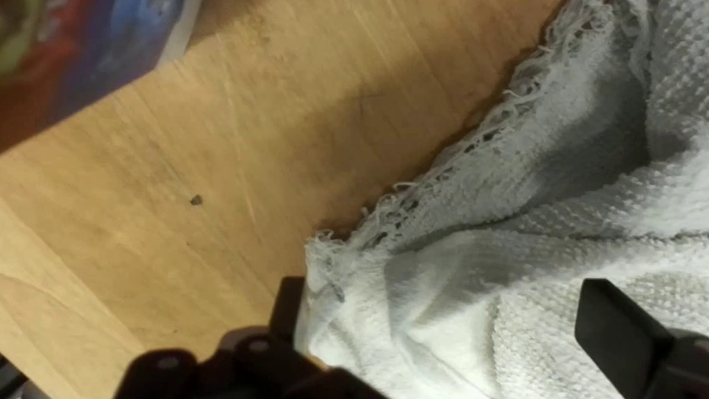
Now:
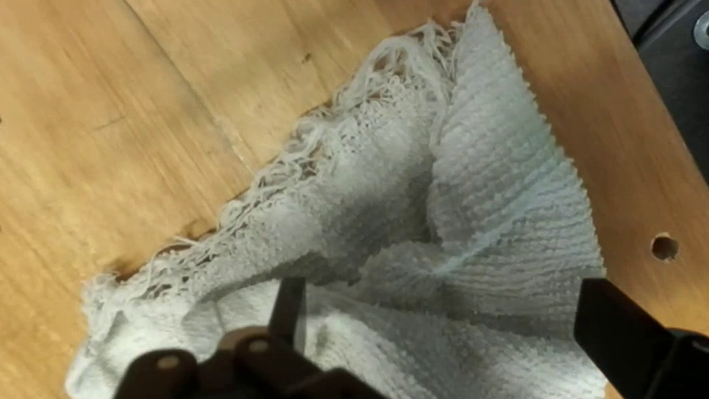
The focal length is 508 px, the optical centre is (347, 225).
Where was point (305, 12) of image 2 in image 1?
out of view
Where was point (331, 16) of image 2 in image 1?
out of view
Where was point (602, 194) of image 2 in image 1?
out of view
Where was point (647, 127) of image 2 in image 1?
out of view
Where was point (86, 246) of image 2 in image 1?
out of view
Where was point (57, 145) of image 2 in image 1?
out of view
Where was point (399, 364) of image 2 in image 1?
out of view
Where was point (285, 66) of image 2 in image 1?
out of view
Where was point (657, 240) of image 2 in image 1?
out of view
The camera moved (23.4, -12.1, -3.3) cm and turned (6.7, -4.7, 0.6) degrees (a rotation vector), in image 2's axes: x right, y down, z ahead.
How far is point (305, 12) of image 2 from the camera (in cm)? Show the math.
Same point in image 1: out of view, so can't triangulate
Depth ≈ 18.1 cm
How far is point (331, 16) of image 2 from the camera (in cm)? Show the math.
Same point in image 1: out of view, so can't triangulate
Depth ≈ 18.0 cm
